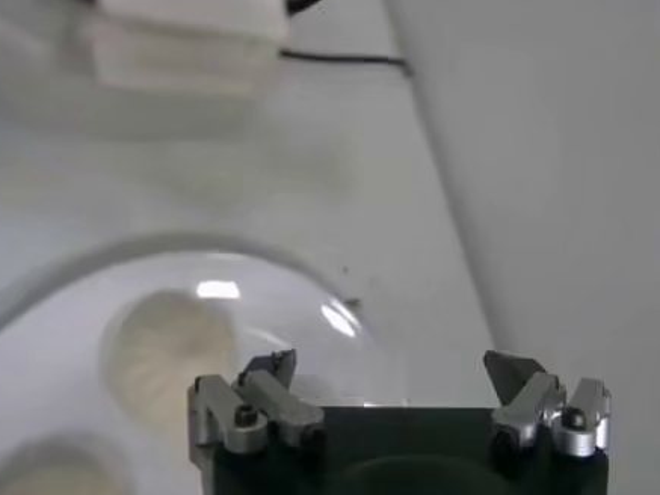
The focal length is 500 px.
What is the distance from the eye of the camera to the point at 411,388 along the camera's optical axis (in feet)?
1.341

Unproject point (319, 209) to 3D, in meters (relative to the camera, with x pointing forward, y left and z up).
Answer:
(0.420, 0.008, 0.033)

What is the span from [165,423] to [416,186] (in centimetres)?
29.4

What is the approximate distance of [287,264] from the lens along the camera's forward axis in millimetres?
382

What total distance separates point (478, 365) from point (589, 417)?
0.320 meters

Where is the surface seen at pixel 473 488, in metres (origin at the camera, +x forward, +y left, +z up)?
(0.122, -0.036, -0.060)

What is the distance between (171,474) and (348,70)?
0.369 m

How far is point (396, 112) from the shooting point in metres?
0.486

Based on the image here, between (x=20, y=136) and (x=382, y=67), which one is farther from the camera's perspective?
(x=382, y=67)

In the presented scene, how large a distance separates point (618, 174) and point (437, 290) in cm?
18.2

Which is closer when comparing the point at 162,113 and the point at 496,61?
the point at 162,113

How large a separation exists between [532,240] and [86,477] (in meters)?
0.404

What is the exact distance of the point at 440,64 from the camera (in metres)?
0.531

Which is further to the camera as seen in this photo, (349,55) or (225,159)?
(349,55)

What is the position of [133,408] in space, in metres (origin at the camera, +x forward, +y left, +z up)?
(0.319, 0.122, -0.100)

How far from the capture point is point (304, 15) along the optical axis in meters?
0.469

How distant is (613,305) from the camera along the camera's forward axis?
0.402 m

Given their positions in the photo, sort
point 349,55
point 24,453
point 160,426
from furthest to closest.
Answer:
1. point 349,55
2. point 160,426
3. point 24,453

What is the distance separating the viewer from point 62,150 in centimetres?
34.6

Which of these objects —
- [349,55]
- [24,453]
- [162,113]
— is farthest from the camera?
[349,55]

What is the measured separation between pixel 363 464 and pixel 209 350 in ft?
0.757

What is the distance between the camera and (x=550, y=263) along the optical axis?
453mm

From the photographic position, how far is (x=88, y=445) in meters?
0.303
